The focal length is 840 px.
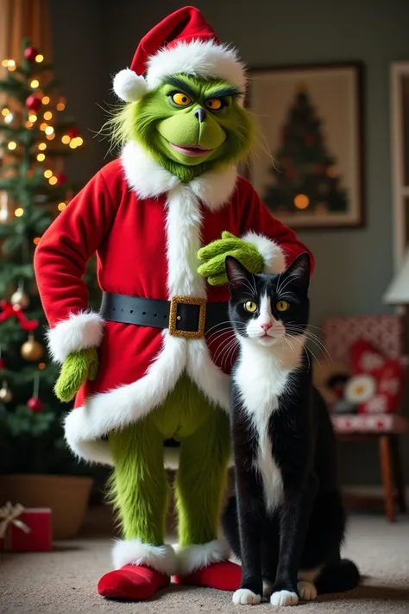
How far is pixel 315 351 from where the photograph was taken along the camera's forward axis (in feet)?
13.2

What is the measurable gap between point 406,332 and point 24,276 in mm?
2129

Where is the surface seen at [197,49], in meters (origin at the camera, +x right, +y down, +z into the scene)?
(-0.02, -0.54, 1.78)

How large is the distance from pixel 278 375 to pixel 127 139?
64 centimetres

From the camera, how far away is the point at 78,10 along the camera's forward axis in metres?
4.05

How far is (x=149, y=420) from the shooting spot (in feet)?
5.72

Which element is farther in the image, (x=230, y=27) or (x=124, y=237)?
(x=230, y=27)

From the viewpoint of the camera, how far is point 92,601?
5.42 ft

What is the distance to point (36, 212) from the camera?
2.69 metres

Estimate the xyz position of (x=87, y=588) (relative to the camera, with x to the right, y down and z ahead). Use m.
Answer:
(-0.25, 0.61, 1.81)

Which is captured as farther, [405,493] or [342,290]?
[342,290]

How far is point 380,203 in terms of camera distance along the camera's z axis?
13.9 feet

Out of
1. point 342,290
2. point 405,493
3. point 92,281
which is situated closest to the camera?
point 92,281

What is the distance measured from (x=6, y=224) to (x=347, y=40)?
231cm

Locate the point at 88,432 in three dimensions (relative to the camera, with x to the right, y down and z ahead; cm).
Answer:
(-24, 26, 174)

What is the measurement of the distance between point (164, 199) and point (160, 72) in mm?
269

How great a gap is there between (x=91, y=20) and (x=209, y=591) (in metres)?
3.24

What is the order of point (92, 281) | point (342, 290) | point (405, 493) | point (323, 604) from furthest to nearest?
point (342, 290), point (405, 493), point (92, 281), point (323, 604)

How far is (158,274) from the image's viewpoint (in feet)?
5.76

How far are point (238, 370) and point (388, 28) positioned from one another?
3.12m

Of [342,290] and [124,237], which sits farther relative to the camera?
[342,290]

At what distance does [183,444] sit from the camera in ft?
6.02

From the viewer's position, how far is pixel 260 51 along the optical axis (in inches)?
170
